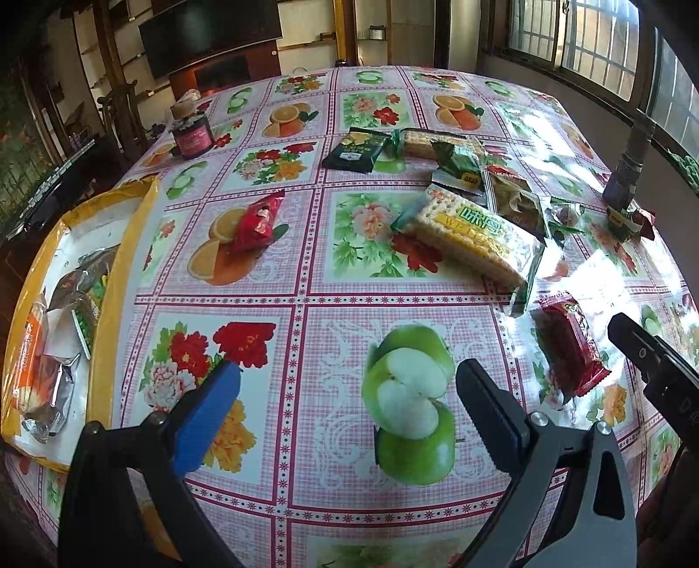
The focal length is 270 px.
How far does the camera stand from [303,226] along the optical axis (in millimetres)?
202

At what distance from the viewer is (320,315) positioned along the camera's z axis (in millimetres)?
157

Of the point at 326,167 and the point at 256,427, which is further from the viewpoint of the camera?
the point at 326,167

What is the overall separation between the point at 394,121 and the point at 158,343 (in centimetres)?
36.2

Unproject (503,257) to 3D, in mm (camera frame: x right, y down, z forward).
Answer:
(101, -20, 151)

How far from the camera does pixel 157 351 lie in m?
0.15

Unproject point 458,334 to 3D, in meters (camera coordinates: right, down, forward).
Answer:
(0.065, 0.027, 0.144)

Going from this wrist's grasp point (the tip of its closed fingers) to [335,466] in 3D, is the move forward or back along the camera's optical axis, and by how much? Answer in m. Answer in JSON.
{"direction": "back", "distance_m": 0.023}

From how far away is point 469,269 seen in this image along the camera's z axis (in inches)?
6.71

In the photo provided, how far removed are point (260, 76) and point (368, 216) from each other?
244.2 cm

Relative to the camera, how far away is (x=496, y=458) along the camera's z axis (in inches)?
2.53

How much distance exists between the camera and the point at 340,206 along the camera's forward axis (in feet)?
0.70

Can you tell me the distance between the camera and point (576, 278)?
6.28 inches

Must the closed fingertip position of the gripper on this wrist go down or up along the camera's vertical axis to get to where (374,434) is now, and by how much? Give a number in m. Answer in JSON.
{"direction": "down", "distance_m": 0.036}

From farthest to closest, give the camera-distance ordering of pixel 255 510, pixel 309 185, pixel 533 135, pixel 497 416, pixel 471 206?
pixel 533 135, pixel 309 185, pixel 471 206, pixel 255 510, pixel 497 416

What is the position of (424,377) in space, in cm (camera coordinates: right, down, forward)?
(4.1, 4.7, 13.1)

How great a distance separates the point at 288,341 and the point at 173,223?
0.620 feet

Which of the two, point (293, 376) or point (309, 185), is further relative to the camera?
point (309, 185)

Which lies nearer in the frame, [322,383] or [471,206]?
[322,383]

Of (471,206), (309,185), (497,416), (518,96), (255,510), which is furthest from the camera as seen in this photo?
(518,96)

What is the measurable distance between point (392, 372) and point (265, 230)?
130 mm

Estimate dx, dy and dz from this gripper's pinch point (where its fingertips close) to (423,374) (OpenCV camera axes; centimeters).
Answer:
(4.0, 1.0, 0.2)

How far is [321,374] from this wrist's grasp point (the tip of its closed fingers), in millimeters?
17

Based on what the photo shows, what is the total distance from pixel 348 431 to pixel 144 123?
126.27 inches

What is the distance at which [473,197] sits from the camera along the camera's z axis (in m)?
0.21

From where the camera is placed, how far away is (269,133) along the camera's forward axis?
326mm

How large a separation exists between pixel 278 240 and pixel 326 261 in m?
0.04
